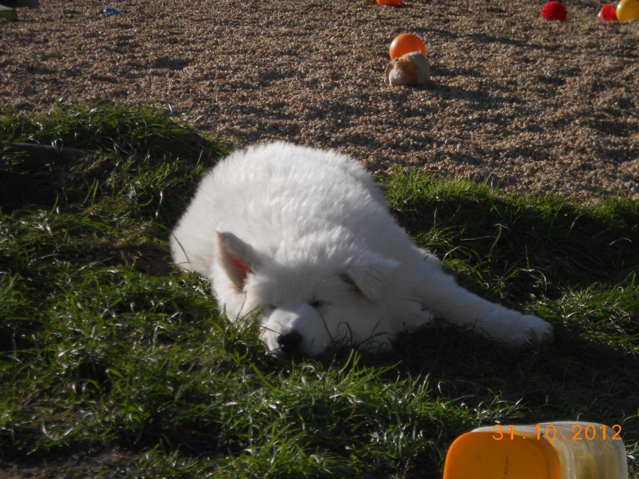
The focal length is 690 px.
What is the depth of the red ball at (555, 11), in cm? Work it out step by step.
Edges: (540, 12), (567, 12)
Actual span ≈ 30.8 cm
Span in the image = 567 - 540 = 27 px
Distance = focal length × actual span / span in the image = 690 × 30.8 / 27 = 787.1 cm
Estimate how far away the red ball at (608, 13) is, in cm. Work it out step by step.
Edges: (597, 15), (616, 15)
Actual span ≈ 22.5 cm
Span in the image = 616 - 597 = 19 px
Distance = focal length × actual span / span in the image = 690 × 22.5 / 19 = 817.1 cm
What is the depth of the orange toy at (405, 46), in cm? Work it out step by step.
Edges: (389, 49), (424, 43)
Actual span ≈ 32.6 cm
Span in the image = √((424 - 389)² + (49 - 43)²) = 36 px
Distance = focal length × actual span / span in the image = 690 × 32.6 / 36 = 624.8 cm
